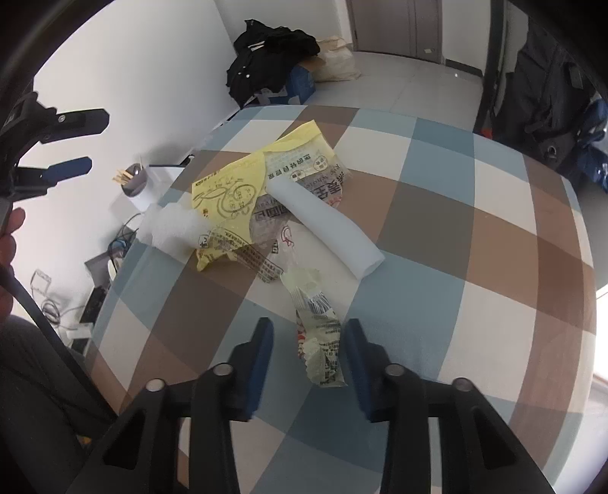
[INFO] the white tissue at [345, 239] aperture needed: 22 mm
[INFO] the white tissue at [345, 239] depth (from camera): 140 mm
